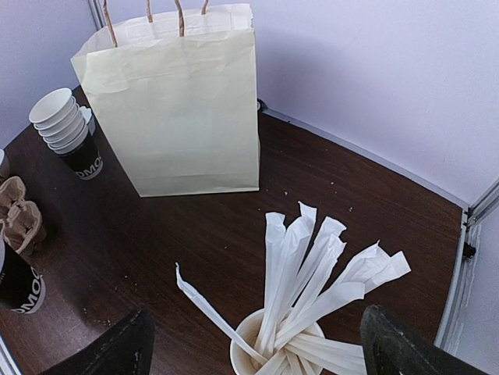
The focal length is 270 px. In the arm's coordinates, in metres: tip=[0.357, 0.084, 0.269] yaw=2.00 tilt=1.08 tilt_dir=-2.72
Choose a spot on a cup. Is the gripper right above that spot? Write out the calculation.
Cup: at (248, 330)
Going straight down, the gripper lands at: (257, 349)
Error right in the image ≈ -0.009 m
Error up in the image ≈ 0.018 m
Image right, in the arm's axes = (cos(yaw), sin(yaw)) = (cos(2.00), sin(2.00)) = (-0.416, 0.909)
Image up, in the arm's axes = (-sin(yaw), cos(yaw)) = (-0.909, -0.416)
Move = error right × image right + error up × image up = -0.009 × (-0.416, 0.909) + 0.018 × (-0.909, -0.416) = (-0.013, -0.016) m
Target = tip + move = (0.357, 0.084) + (-0.013, -0.016) = (0.344, 0.068) m
Length of the move = √((-0.013)² + (-0.016)²) = 0.021 m
Lined up (within 0.02 m)? 0.021 ≥ 0.02, so no
